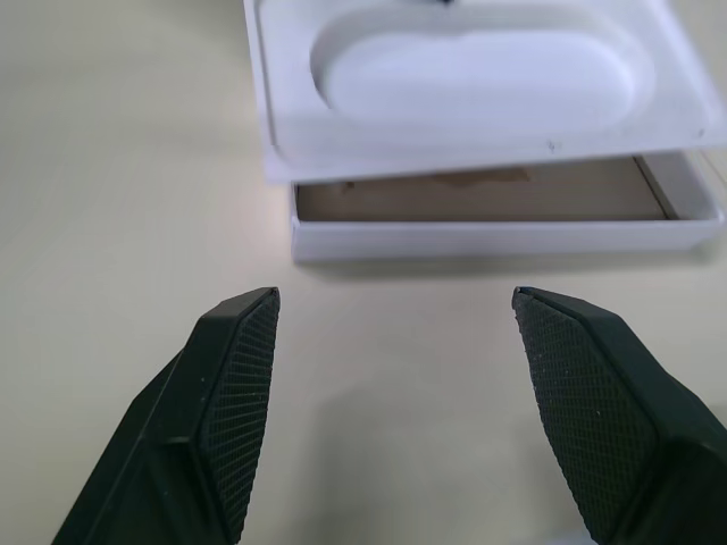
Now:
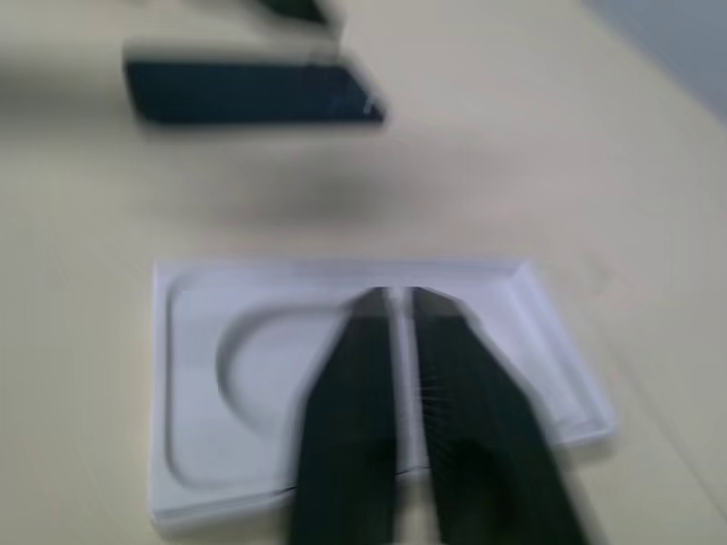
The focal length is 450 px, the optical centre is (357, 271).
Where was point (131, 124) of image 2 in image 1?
out of view
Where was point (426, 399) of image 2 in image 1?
on the gripper
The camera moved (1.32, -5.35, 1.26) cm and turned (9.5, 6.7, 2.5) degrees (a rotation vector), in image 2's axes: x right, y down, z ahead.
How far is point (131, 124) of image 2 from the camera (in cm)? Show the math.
Same point in image 1: out of view, so can't triangulate
Depth ≈ 26.9 cm
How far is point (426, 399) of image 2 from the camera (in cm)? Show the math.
Same point in image 1: it moves with the camera, so can't triangulate
Depth ≈ 7.1 cm
